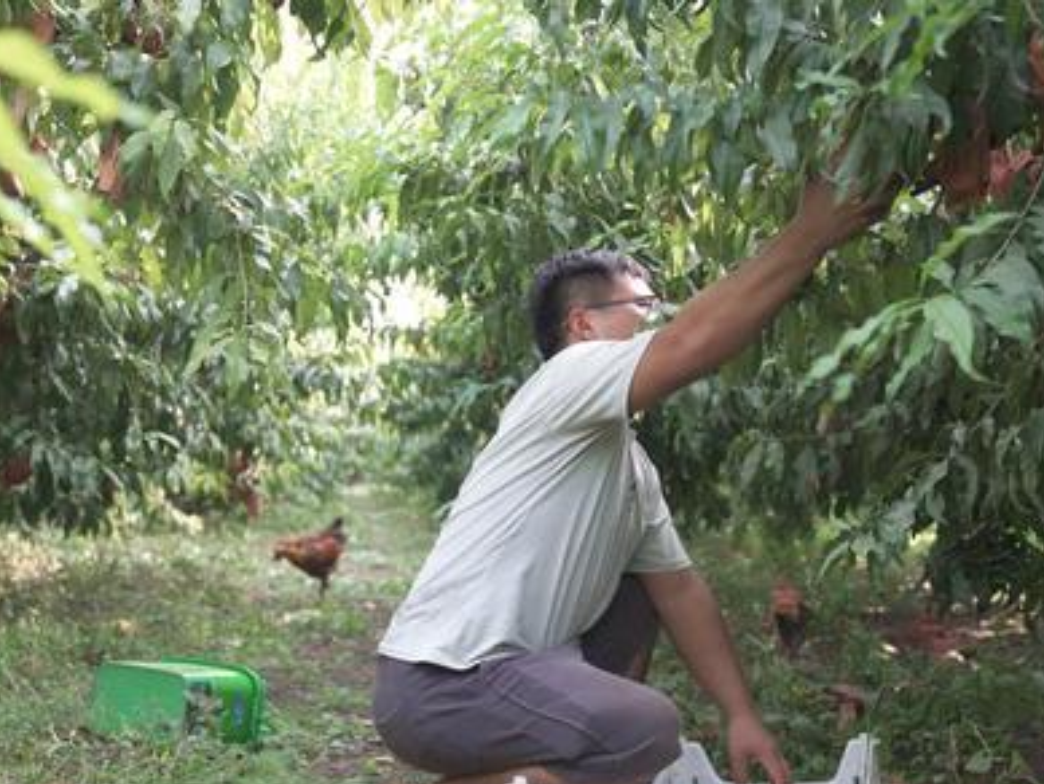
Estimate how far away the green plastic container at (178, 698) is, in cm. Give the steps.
Edge pixels: (90, 694), (266, 708)
Actual span ≈ 35.2 cm
Span in pixels = √((266 − 90)² + (708 − 694)²) = 177 px
Focal length ≈ 1770 px
Depth = focal length × actual span / span in pixels = 1770 × 35.2 / 177 = 352.0 cm
